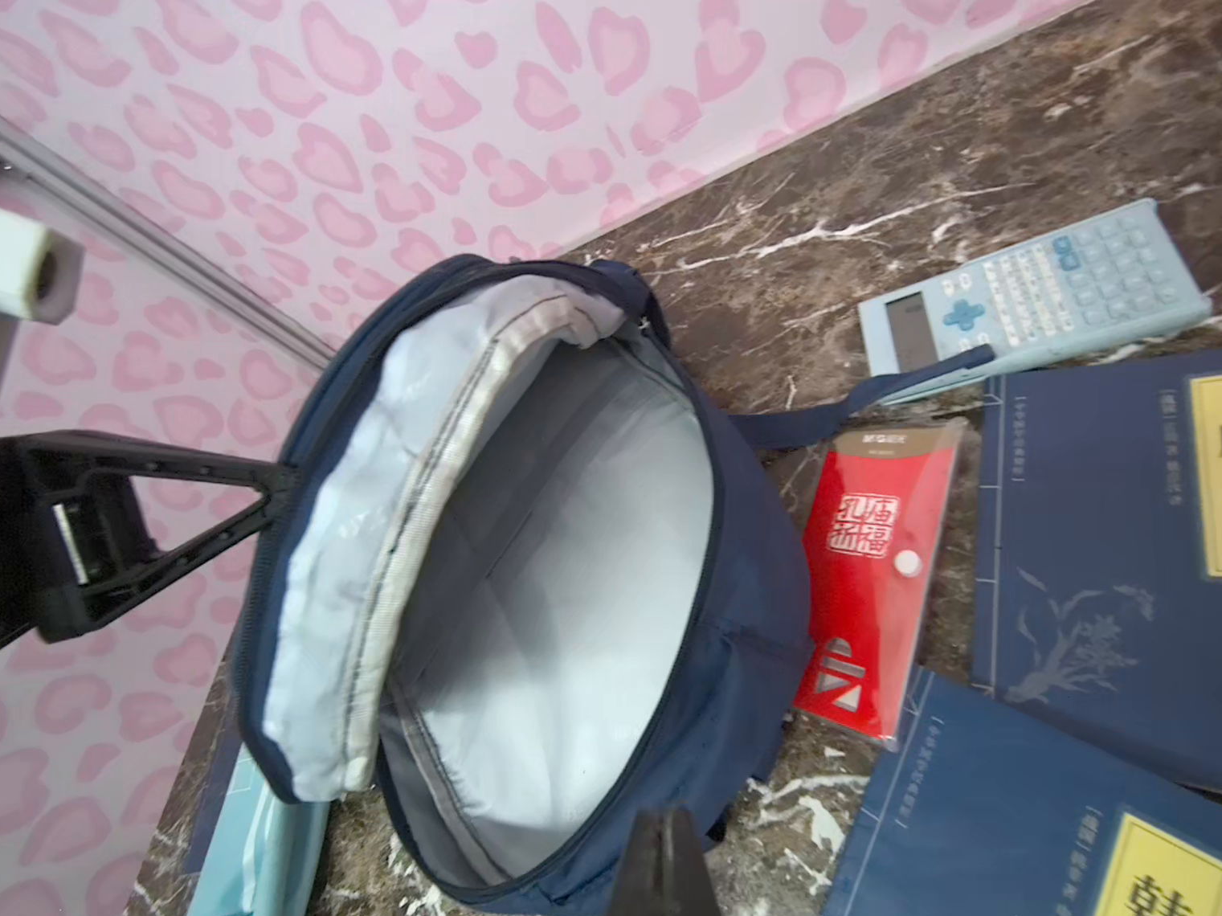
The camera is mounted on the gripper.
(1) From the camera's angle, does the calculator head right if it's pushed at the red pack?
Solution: no
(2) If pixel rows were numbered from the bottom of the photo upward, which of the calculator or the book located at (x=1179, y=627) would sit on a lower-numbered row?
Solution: the book
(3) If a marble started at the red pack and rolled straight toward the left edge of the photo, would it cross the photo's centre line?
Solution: yes
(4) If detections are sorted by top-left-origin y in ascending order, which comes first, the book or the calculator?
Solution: the calculator
